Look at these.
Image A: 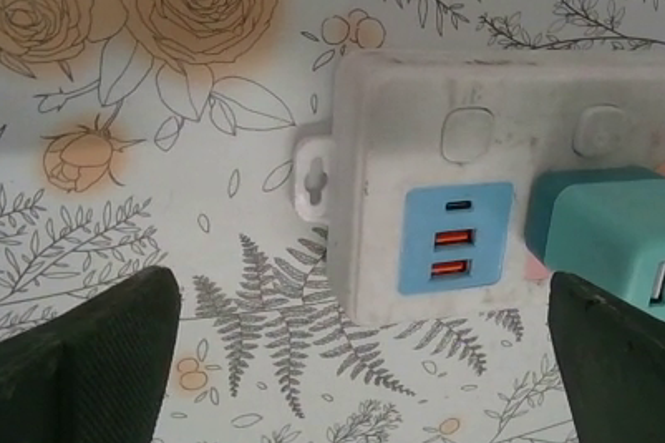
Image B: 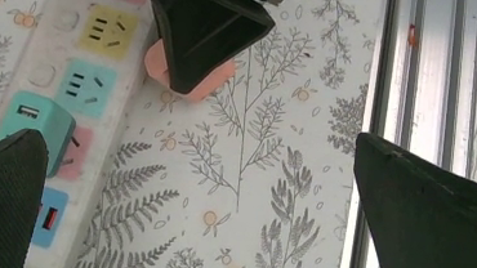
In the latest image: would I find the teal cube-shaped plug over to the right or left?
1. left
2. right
1
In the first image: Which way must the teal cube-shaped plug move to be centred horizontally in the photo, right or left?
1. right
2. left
2
